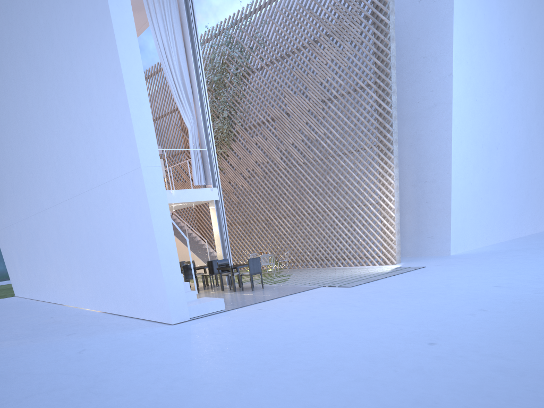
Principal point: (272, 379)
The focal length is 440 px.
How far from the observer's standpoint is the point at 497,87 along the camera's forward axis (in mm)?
6968

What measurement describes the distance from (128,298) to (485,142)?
619 cm

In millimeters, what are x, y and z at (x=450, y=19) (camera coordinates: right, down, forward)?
(2438, -4930, 5980)

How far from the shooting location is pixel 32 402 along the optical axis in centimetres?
249

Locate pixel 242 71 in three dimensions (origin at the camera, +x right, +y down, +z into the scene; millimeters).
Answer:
(-498, -5201, 7386)

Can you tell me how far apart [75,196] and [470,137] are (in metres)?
5.81

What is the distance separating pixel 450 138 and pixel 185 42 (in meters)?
3.94

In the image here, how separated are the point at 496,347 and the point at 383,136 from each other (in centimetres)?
503

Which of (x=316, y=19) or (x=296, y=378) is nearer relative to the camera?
(x=296, y=378)

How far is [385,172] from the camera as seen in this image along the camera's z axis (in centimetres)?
637

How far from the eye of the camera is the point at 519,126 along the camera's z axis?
301 inches

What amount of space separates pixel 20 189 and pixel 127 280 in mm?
3736

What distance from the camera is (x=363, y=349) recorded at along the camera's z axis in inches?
105

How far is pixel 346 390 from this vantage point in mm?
2074

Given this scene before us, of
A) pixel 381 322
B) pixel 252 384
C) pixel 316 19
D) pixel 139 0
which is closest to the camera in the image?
pixel 252 384

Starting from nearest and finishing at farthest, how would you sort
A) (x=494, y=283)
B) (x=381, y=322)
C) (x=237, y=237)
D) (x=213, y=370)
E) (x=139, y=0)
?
(x=213, y=370) → (x=381, y=322) → (x=494, y=283) → (x=139, y=0) → (x=237, y=237)

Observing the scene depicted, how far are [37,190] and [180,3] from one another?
3.10 metres

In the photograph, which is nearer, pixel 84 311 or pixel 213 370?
pixel 213 370

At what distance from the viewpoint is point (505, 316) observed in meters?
2.99

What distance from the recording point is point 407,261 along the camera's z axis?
695 centimetres

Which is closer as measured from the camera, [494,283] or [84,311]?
[494,283]

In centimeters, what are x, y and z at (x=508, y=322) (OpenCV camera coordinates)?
(154, -38, 285)

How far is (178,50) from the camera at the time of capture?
571cm
